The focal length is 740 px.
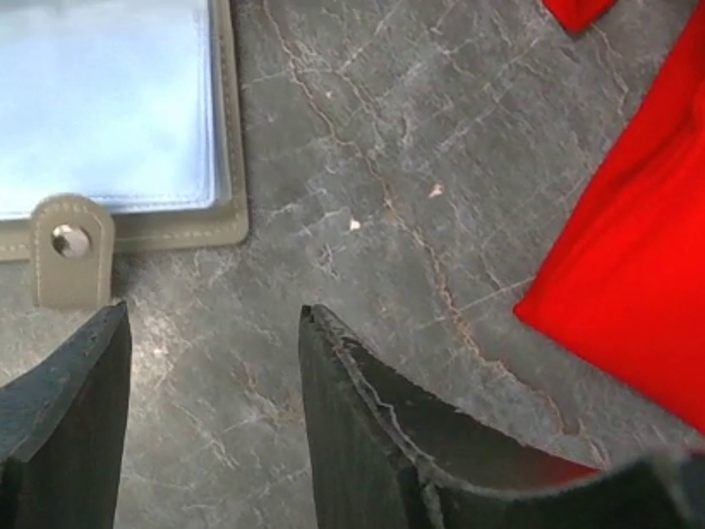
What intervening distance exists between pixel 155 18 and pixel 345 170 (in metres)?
0.066

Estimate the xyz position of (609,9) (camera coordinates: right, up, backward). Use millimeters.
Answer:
(67, 68, -210)

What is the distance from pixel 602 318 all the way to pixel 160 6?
14.1cm

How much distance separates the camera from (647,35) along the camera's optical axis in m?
0.211

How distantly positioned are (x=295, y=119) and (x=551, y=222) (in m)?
0.075

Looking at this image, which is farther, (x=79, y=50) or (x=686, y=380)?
(x=686, y=380)

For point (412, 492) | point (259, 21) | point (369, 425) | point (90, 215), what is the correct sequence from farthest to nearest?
point (259, 21) → point (90, 215) → point (369, 425) → point (412, 492)

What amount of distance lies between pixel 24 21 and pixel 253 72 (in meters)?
0.064

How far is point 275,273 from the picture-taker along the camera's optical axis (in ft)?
0.687

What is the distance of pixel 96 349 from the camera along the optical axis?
0.357 feet

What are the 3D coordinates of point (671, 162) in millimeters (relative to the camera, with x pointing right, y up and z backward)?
(76, 25, -196)

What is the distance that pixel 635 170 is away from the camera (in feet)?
0.676

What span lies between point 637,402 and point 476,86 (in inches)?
3.82

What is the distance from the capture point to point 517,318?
216mm

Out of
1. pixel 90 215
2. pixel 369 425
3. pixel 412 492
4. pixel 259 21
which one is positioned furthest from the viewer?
pixel 259 21

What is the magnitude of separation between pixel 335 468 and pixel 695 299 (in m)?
0.140

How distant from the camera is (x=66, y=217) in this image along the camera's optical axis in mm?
175

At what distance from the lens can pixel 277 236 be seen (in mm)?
208

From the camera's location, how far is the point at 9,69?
0.610 feet

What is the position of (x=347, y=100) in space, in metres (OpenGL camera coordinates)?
(-0.002, 0.045, -0.207)

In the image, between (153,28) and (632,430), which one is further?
(632,430)

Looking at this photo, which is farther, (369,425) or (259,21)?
(259,21)

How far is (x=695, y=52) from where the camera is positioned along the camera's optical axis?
0.204 meters
